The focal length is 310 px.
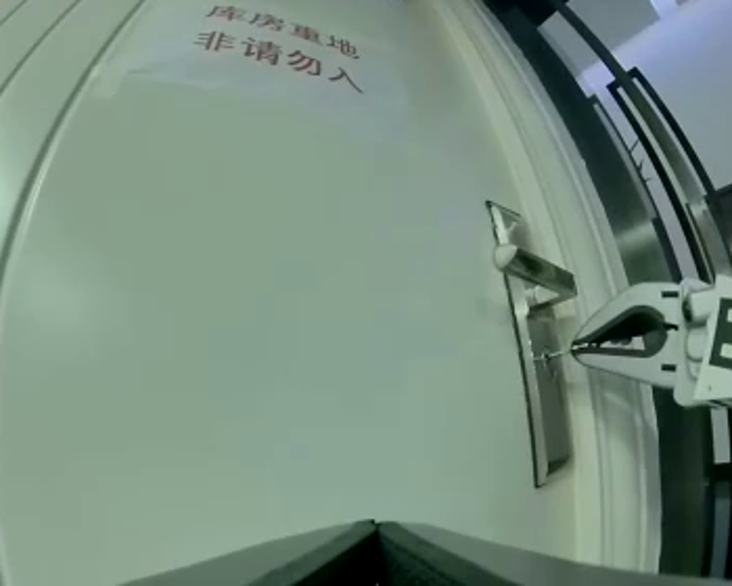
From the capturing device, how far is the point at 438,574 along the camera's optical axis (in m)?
0.056

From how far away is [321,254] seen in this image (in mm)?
241

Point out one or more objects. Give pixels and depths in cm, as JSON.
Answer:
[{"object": "key", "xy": [559, 350], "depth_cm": 33.8}]

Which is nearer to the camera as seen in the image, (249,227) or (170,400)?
(170,400)

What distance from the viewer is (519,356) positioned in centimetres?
30.8

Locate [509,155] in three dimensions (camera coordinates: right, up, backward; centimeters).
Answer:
(22.0, 22.3, -46.8)

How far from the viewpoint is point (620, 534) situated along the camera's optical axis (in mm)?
254

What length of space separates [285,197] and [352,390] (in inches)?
6.14

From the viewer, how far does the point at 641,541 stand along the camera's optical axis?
0.829 feet

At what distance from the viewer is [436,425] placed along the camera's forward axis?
0.229 metres

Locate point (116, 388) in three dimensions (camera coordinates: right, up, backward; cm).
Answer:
(-14.2, -4.7, -14.6)

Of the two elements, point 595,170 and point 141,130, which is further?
point 595,170

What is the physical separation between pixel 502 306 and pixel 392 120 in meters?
0.244

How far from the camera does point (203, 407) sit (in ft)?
0.539

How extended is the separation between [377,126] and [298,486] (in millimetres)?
347

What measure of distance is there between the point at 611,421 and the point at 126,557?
1.606 feet

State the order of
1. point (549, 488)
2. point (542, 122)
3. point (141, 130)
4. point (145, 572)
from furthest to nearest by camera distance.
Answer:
point (542, 122)
point (549, 488)
point (141, 130)
point (145, 572)

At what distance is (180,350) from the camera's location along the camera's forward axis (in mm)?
171
